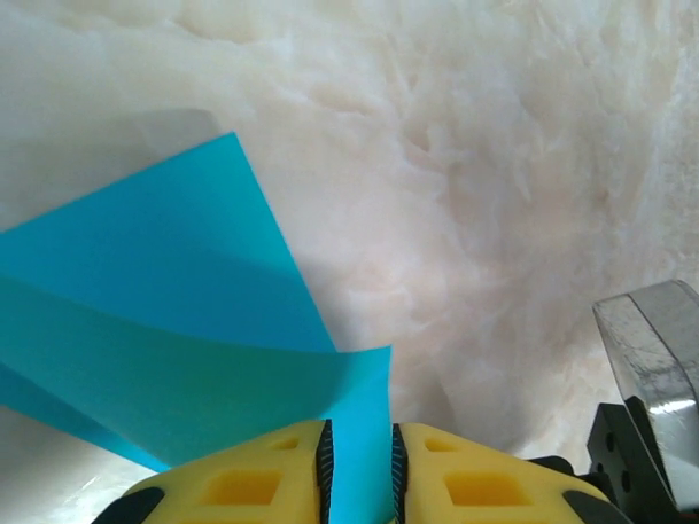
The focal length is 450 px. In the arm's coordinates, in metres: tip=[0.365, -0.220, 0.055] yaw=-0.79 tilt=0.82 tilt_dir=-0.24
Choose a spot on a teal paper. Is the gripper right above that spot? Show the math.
Teal paper: at (187, 398)
Where the gripper would land: (266, 397)
Error right in the picture ≈ -0.021 m
Error up in the picture ≈ 0.004 m
Picture right, in the arm's axes = (cos(yaw), sin(yaw)) = (cos(-0.79), sin(-0.79)) = (0.704, -0.710)
Picture up, in the arm's axes = (-sin(yaw), cos(yaw)) = (0.710, 0.704)
Move = error right × picture right + error up × picture up = -0.021 × (0.704, -0.710) + 0.004 × (0.710, 0.704) = (-0.012, 0.018) m
New position = tip + move = (0.365, -0.220) + (-0.012, 0.018) = (0.353, -0.202) m
Length of the move = √((-0.012)² + 0.018²) = 0.022 m
Lined up (within 0.02 m)? 0.022 ≥ 0.02, so no
